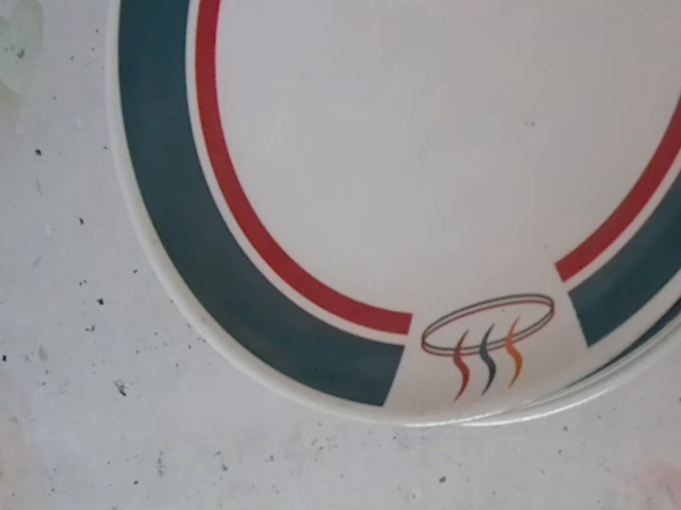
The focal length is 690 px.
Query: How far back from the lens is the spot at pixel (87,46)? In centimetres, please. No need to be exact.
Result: 30 cm
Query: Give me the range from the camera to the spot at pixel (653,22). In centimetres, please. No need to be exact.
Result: 16 cm
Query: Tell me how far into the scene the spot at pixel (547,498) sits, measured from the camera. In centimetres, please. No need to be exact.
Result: 18 cm
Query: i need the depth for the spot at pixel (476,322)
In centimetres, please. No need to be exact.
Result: 17 cm
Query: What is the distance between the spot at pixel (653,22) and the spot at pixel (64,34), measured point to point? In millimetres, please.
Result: 225 mm
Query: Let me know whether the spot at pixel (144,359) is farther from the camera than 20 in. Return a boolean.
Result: false
